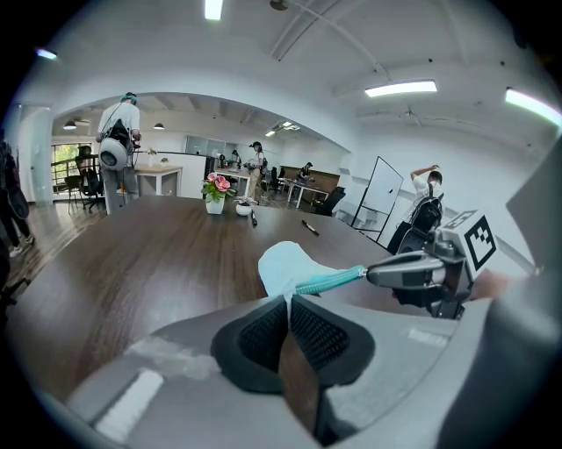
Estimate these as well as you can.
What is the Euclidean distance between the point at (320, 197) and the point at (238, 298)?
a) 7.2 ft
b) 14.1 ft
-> b)
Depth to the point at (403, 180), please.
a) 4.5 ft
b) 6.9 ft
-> b)
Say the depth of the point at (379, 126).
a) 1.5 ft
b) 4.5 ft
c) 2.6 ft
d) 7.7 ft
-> d)
